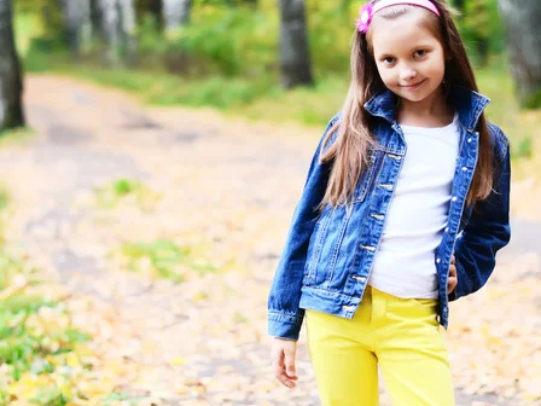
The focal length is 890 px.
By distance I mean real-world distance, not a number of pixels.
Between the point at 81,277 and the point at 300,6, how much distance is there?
12.4 metres

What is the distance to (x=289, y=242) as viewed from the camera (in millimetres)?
2888

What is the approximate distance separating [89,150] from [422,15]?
1289cm

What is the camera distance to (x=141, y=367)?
552 cm

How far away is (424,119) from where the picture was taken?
9.48 feet

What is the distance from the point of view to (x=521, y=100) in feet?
42.4

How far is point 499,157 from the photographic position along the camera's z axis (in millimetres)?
2924

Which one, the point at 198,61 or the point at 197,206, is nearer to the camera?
the point at 197,206

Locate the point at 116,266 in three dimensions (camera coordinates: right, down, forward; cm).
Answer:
(-139, 57, 807)

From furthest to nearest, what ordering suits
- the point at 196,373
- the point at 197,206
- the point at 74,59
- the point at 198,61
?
the point at 74,59 > the point at 198,61 > the point at 197,206 > the point at 196,373

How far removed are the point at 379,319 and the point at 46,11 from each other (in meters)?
43.9

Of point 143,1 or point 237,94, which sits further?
point 143,1

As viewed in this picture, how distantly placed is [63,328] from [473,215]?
12.0ft

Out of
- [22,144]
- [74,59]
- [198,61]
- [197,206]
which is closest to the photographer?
[197,206]

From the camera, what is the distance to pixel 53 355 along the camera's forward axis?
17.7ft

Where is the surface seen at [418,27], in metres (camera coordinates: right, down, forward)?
(0.45, -0.53, 2.70)

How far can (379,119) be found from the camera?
9.45 feet

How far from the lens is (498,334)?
19.3 ft

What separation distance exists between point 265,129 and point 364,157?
1387 centimetres

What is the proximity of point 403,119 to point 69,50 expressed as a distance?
35660 mm

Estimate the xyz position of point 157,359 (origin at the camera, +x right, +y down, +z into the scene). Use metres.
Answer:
(-0.72, 1.00, 5.72)

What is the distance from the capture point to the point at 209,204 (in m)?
10.4
